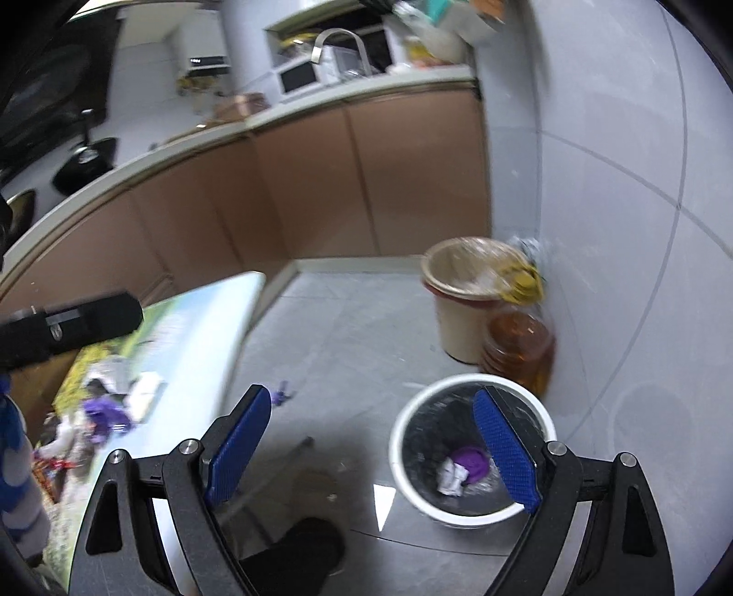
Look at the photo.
Input: Give the depth of the white bin seen at x=471, y=383 relative to the camera. Answer in centimeters. A rough figure will do.
Output: 43 cm
Input: How far away from the viewer does the white tissue seen at x=451, y=477 sit? Answer in centimeters. A rough figure will do.
Output: 46 cm
Input: Roughly how far is the table seen at x=206, y=317 from the point at x=172, y=221 in the actual scene? Answer in centimeters. A rough figure will do.
Output: 58 cm
Input: Next: the table seen at x=206, y=317 or the point at x=243, y=226, which is closer to the camera?
Output: the table seen at x=206, y=317
Input: depth of the point at x=172, y=221
Answer in centimeters. A rough figure will do.
Output: 70 cm
